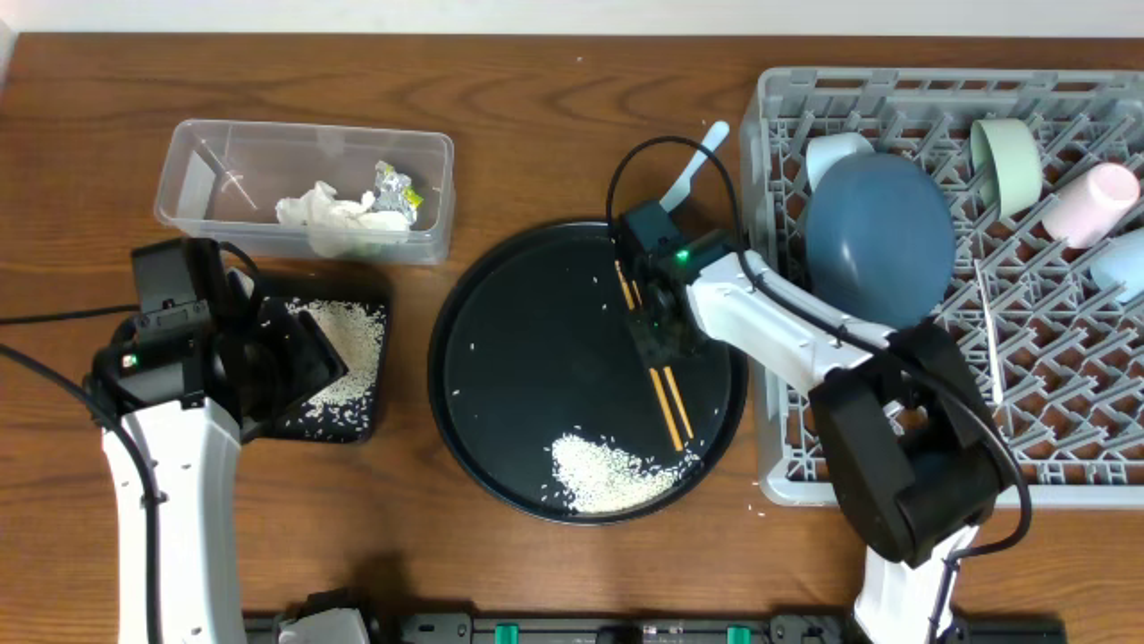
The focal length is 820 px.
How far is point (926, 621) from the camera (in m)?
0.620
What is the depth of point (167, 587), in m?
0.420
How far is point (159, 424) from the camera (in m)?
0.469
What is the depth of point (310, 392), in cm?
67.4
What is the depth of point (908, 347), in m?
0.496
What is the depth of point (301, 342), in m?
0.670
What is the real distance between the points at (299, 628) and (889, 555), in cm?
46.3
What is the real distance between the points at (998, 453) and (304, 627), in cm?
53.7
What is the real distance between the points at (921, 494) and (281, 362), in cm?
47.7
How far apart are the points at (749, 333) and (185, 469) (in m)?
0.382
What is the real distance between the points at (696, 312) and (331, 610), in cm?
39.3
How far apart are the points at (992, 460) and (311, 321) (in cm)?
52.7
